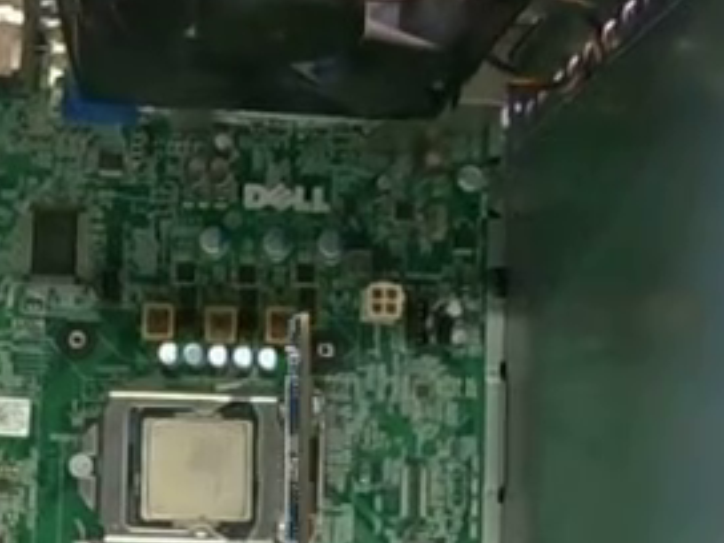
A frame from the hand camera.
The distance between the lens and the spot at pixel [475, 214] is thirty-four centimetres.
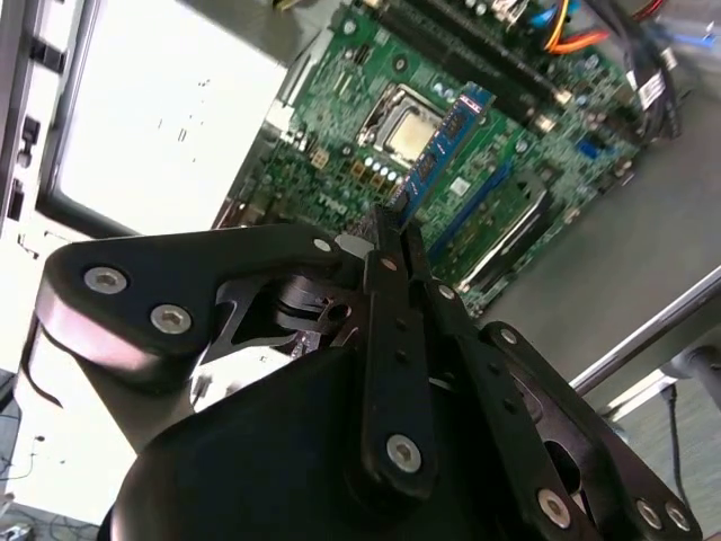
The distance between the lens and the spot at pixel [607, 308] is thirty-one centimetres.
